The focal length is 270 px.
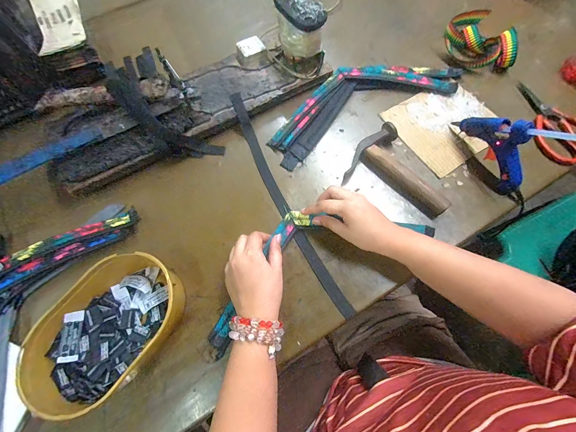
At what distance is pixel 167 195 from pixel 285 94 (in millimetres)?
276

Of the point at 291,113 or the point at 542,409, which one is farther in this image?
the point at 291,113

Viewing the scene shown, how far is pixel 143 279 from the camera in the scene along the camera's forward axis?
0.370 meters

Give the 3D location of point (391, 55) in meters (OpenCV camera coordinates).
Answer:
(0.216, -0.335, 0.557)

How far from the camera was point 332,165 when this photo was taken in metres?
0.454

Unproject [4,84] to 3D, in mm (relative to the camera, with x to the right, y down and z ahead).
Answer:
(-473, -219, 444)

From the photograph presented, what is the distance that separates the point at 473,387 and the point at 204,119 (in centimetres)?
50.3

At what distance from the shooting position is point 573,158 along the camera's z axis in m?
0.435

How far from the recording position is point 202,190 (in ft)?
1.467

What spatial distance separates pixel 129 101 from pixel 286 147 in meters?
0.260

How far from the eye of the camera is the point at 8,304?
36.6 centimetres

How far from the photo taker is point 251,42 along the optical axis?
50.7 centimetres

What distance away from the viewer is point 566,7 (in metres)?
0.630

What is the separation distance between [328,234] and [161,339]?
0.886 feet

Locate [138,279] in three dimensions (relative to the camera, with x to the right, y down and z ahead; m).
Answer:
(-0.207, 0.087, 0.367)

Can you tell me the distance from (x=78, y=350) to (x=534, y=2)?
42.47 inches

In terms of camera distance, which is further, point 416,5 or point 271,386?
point 416,5

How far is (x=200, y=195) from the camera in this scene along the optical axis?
44.4 cm

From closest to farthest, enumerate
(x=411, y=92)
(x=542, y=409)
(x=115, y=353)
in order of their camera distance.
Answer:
(x=542, y=409) → (x=115, y=353) → (x=411, y=92)

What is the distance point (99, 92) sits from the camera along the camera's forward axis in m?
0.429

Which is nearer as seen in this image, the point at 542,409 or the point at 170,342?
the point at 542,409

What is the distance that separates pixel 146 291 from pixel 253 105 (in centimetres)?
34.7

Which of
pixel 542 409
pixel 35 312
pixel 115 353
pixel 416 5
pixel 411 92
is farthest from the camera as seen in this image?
pixel 416 5
